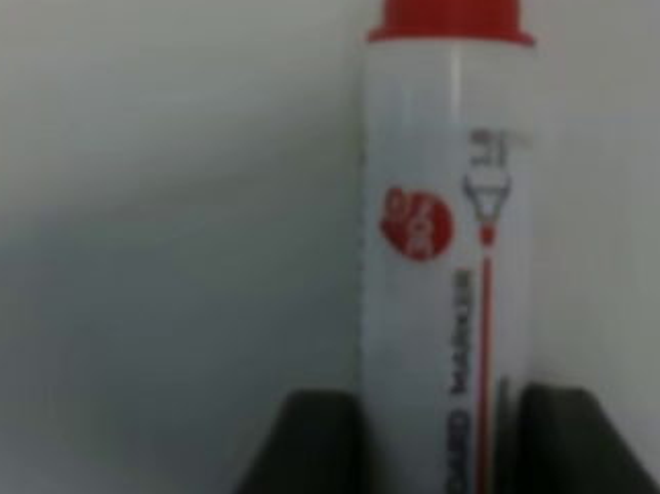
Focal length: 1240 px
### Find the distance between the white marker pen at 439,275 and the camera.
about 107 millimetres

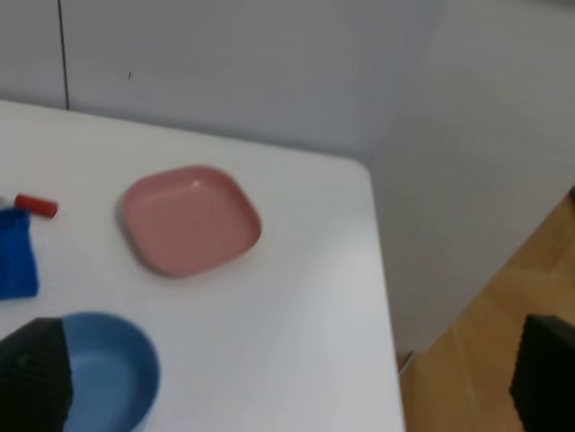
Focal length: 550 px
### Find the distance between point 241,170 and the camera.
about 673 millimetres

